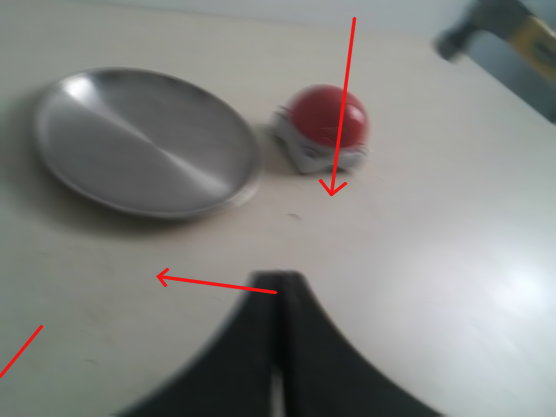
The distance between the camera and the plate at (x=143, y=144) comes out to 14.8 inches.
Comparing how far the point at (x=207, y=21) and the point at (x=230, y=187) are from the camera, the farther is the point at (x=207, y=21).
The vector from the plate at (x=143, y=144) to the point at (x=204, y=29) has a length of 10.7 inches.
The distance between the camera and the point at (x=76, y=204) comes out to 12.1 inches.
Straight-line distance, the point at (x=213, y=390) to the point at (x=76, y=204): 11.0 inches.
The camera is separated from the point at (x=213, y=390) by 2.6 inches.
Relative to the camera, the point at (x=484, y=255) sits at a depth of 17.2 inches.
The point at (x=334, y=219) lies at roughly 15.5 inches from the camera.
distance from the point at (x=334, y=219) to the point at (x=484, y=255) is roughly 6.7 inches
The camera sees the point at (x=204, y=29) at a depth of 22.9 inches.
